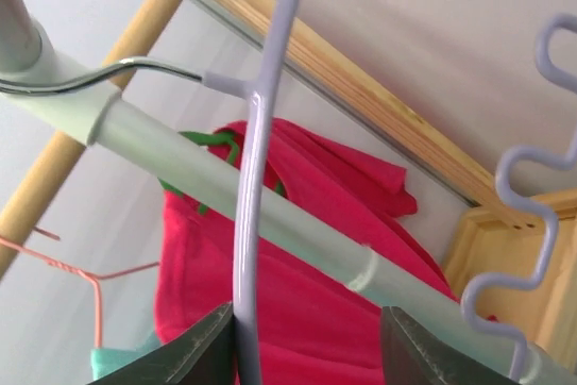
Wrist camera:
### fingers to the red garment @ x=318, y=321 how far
10.4 in

